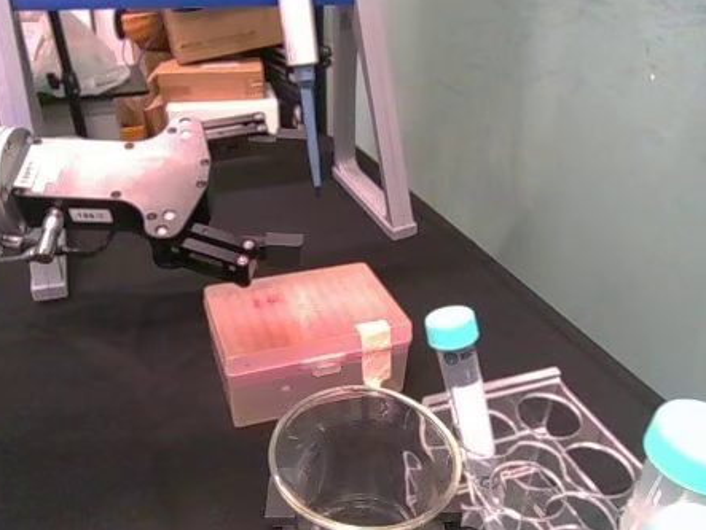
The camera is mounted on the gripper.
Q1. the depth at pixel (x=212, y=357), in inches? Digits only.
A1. 16.9

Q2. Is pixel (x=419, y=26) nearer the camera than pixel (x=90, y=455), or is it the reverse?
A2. pixel (x=90, y=455)

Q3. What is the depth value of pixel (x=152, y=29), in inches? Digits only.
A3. 85.2

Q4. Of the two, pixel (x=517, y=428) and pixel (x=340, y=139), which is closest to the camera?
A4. pixel (x=517, y=428)

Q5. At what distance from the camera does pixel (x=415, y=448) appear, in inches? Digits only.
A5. 6.1

